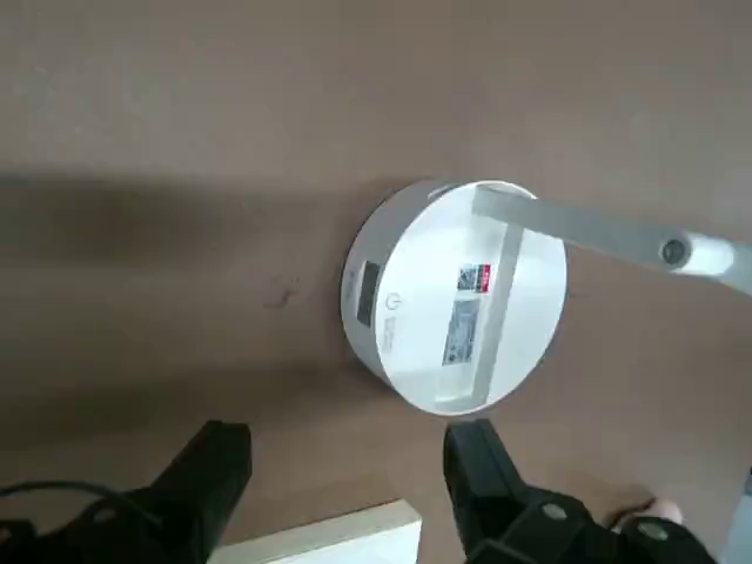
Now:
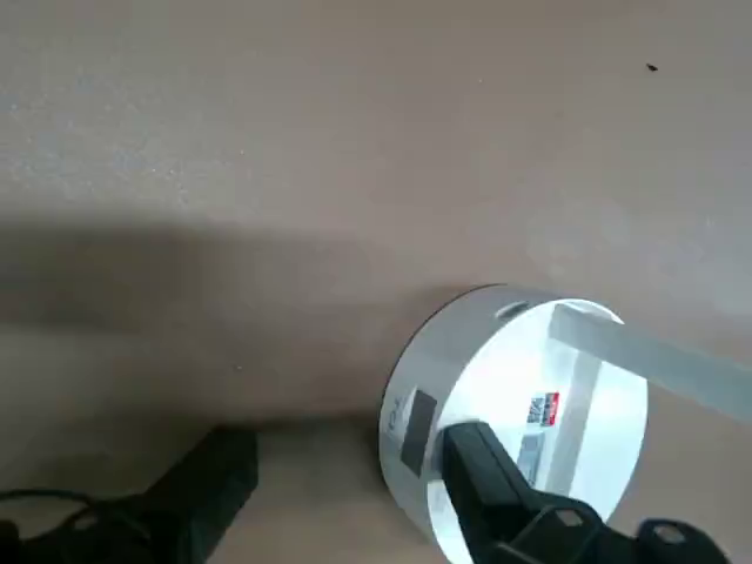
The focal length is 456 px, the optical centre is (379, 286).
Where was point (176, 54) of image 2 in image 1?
out of view
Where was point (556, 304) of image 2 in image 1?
[477, 185]
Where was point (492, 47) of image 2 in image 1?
out of view
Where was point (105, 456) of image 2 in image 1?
[120, 321]
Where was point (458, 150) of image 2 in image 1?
[393, 57]
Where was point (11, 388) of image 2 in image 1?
[41, 267]
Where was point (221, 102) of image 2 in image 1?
[177, 23]
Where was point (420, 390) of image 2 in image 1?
[368, 262]
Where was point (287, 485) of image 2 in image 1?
[268, 346]
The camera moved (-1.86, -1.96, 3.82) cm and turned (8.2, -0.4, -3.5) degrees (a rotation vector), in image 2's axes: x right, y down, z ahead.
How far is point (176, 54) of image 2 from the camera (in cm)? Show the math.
Same point in image 1: out of view, so can't triangulate
Depth by eye ≈ 13.4 cm
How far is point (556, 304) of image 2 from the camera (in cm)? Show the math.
Same point in image 1: (477, 185)
Lens distortion: small
With the camera's turn undone = (477, 185) rotated by (-8.2, 0.4, 3.5) degrees = (482, 258)
Disparity in x = 482 − 556 = -74 px
Pixels from centre = 482 − 379 = 103 px
Depth = (focal length × move right − pixels from centre × move ahead) / disparity = (456 × (-1.86) − 103 × 3.82) / (-74) = (-848.16 − 393.46) / (-74) = -1241.62 / (-74) = 16.8 cm
